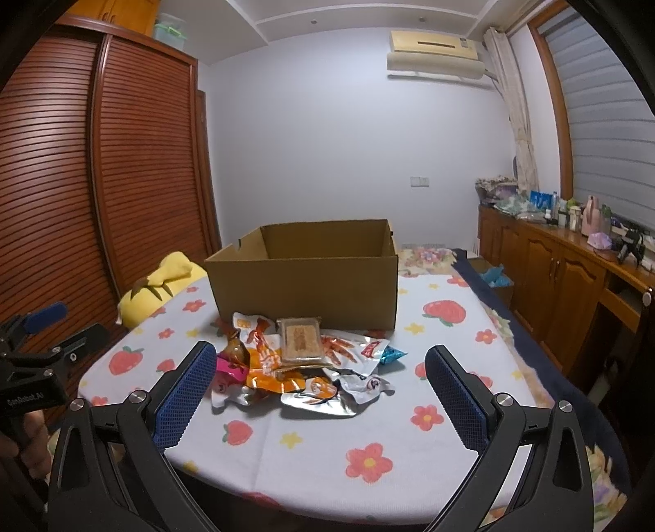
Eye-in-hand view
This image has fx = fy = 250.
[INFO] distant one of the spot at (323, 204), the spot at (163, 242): The spot at (323, 204).
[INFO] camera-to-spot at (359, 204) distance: 2.2m.
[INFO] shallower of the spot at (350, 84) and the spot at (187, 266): The spot at (187, 266).
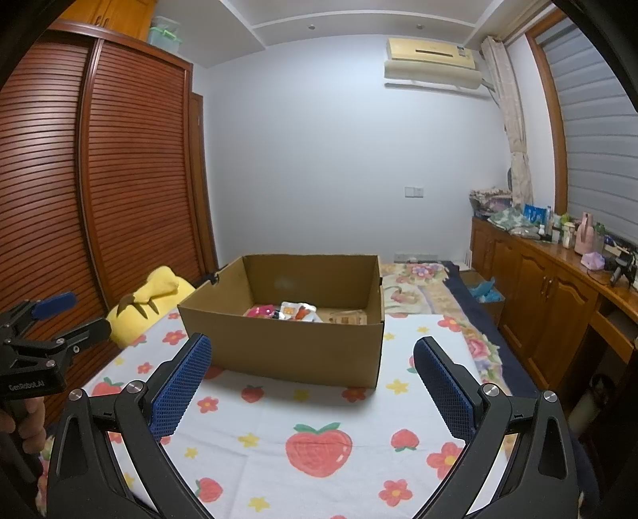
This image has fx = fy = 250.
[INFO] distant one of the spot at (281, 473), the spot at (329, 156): The spot at (329, 156).
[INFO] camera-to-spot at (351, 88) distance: 1.7m.
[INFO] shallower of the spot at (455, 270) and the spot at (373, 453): The spot at (373, 453).
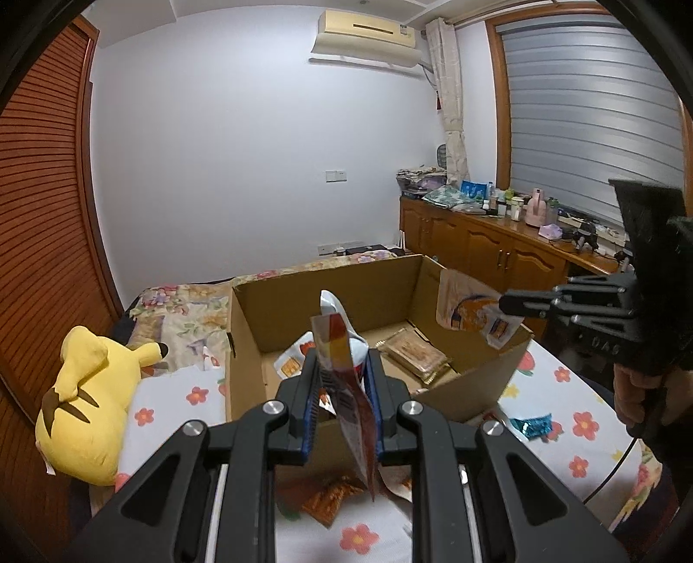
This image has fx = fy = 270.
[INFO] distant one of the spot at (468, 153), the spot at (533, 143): The spot at (468, 153).
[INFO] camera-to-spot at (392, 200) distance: 2.2m.
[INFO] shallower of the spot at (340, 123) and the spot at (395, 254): The spot at (395, 254).
